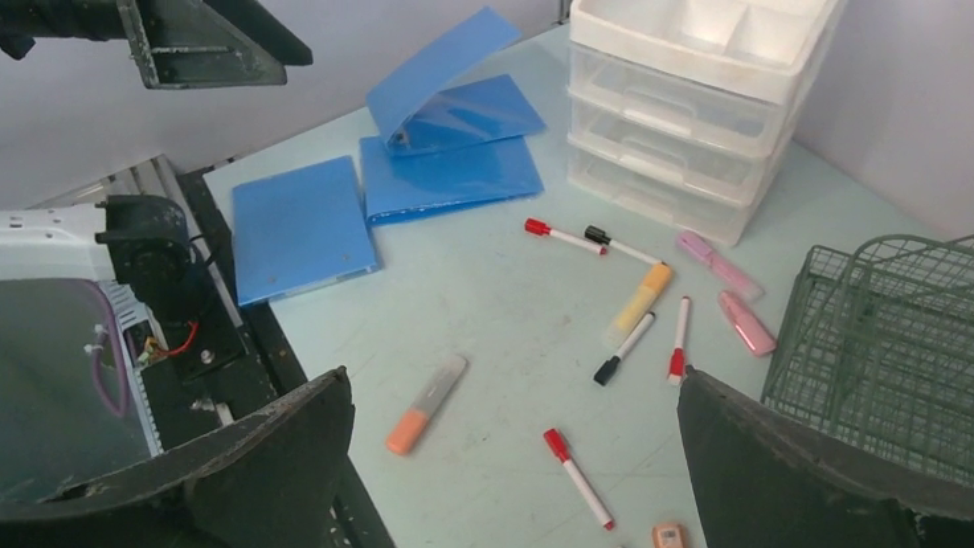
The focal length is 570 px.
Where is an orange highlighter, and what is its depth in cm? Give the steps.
Location: (416, 417)
Opposite edges: (393, 452), (457, 356)
Span in the image = sqrt((457 - 393)^2 + (452 - 356)^2) = 115 px
Physical span ≈ 11.9 cm
Distance from the camera = focal length * physical span / span in the image = 570 * 11.9 / 115 = 59.0 cm
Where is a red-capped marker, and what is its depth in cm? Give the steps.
Location: (552, 437)
Opposite edges: (548, 430), (609, 529)
Span in the image = sqrt((609 - 548)^2 + (529 - 430)^2) = 116 px
Physical span ≈ 10.4 cm
Distance from the camera = focal length * physical span / span in the image = 570 * 10.4 / 116 = 51.1 cm
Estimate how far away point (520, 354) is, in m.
0.61
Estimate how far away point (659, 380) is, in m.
0.58
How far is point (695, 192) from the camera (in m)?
0.64
